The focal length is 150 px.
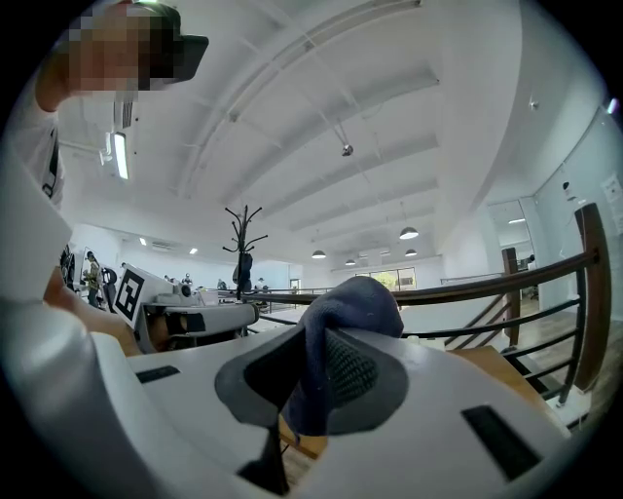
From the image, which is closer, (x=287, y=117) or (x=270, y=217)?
(x=287, y=117)

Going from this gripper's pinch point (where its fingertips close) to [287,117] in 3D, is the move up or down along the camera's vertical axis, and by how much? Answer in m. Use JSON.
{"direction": "up", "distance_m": 2.816}

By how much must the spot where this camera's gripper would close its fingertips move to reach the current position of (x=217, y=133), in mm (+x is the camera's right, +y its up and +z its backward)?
(-1944, 2491, -2101)

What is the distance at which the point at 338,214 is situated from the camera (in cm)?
607.2

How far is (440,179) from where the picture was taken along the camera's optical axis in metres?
3.649

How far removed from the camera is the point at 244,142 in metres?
2.809

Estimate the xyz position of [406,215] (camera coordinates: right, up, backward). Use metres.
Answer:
(4.248, 1.666, -5.976)

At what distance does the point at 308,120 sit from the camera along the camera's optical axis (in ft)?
8.160

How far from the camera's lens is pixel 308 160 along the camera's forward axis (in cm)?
363.2

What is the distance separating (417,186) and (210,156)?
6.322 m

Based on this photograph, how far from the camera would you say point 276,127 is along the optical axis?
2.579m

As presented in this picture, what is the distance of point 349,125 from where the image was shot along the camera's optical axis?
8.505 feet

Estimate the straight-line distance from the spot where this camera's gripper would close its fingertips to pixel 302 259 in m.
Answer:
7.495

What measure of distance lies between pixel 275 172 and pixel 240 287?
12.665 ft

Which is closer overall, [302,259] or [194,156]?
[194,156]

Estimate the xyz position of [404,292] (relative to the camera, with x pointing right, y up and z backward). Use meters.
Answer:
(0.540, -0.239, -0.777)

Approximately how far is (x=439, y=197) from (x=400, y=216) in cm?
199.8

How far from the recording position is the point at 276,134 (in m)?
2.775

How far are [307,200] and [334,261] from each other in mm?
3877

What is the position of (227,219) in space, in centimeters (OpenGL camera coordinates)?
(-350.4, 133.3, -545.9)

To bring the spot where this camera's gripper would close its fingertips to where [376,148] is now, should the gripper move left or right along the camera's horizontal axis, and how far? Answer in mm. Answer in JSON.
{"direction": "right", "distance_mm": 1626}

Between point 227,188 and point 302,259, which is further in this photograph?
point 302,259

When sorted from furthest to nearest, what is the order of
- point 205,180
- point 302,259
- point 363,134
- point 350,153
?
point 302,259 > point 205,180 > point 363,134 > point 350,153

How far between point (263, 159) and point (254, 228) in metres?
3.573

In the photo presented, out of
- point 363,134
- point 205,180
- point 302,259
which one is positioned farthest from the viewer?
point 302,259

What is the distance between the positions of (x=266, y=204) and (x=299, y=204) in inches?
51.12

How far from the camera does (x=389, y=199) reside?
16.368 feet
